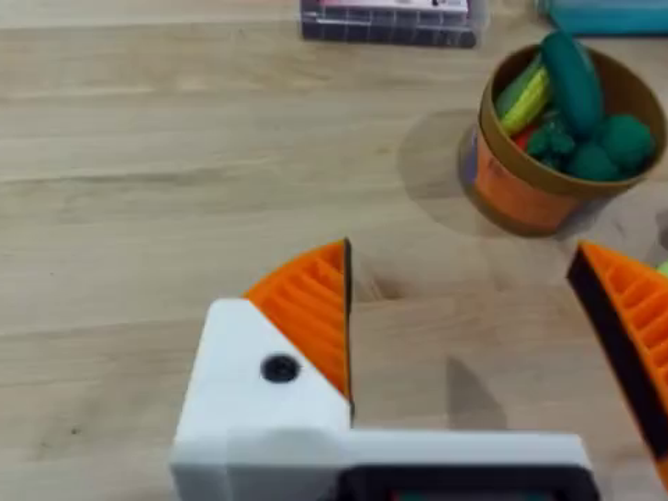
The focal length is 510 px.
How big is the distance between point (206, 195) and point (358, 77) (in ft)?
0.517

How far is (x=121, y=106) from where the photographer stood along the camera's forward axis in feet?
1.261

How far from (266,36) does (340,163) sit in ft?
0.445

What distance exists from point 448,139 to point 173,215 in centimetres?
21.0

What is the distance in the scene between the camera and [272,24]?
1.396 ft

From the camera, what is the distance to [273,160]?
0.373m

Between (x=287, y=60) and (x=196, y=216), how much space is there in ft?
0.514

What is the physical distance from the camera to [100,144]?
0.369 meters

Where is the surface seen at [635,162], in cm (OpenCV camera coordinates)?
(17.5, -5.1, 29.4)

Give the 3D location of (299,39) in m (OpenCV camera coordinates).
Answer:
(-0.028, -0.174, 0.421)

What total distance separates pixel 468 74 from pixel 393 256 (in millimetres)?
177

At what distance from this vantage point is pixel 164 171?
362 millimetres

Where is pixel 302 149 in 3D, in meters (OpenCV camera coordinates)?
(-0.023, -0.075, 0.379)

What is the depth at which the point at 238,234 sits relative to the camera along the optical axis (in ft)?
1.125

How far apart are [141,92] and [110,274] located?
0.505ft

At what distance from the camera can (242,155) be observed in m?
0.373

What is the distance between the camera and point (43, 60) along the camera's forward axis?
0.398 meters

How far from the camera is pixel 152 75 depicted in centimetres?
39.9
